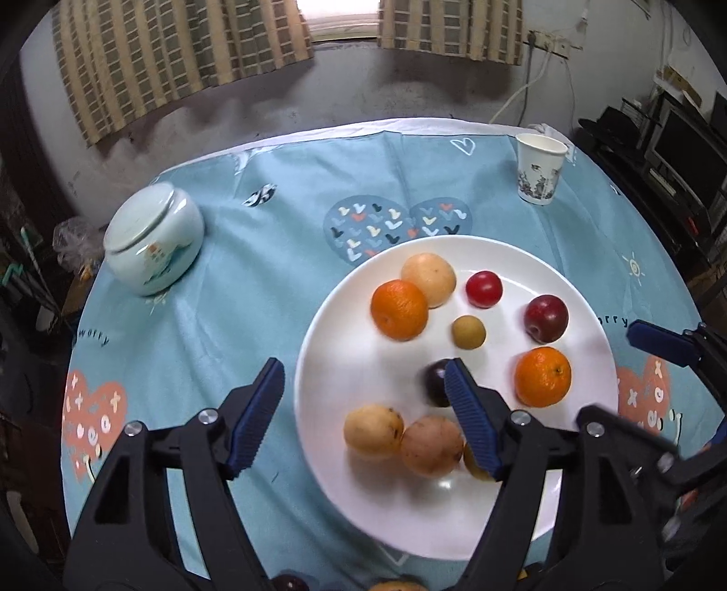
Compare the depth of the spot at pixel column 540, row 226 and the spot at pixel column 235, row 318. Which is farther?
The spot at pixel column 540, row 226
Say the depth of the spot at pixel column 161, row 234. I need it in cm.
22.4 cm
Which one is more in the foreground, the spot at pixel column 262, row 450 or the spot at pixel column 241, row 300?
The spot at pixel column 262, row 450
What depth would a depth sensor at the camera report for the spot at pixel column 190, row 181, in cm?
38.0 cm
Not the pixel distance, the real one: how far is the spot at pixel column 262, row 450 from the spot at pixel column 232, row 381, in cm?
6.3 cm
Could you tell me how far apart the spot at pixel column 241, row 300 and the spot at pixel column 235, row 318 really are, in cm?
1.9 cm
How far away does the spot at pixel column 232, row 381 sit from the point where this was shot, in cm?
20.1 cm
